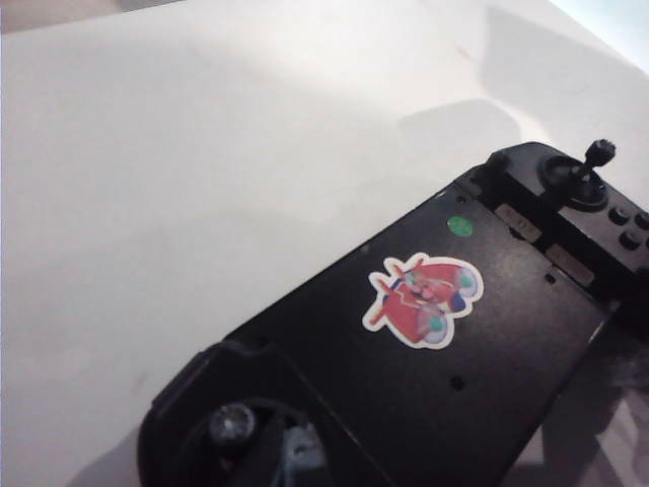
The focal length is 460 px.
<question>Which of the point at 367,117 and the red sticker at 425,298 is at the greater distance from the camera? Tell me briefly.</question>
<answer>Farther: the point at 367,117</answer>
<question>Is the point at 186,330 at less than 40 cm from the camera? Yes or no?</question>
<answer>yes</answer>
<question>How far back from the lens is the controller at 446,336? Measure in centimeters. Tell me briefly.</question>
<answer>Looks like 15.0 cm.</answer>
